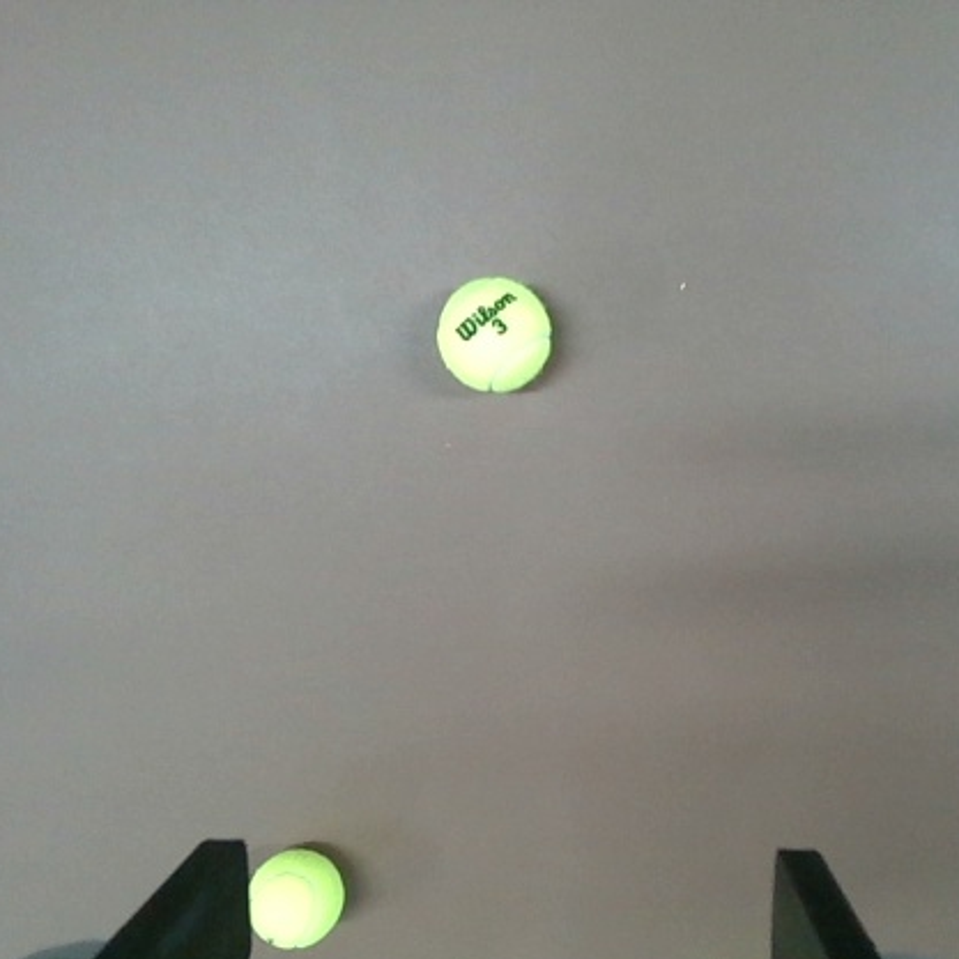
(1) sideways + vertical offset from gripper axis to the tennis ball near column 493, row 323
In millimetres, please.
Solution: left: 34 and up: 169
(2) Find the depth of the tennis ball near column 493, row 323. In millimetres, please. Number only.
Solution: 518
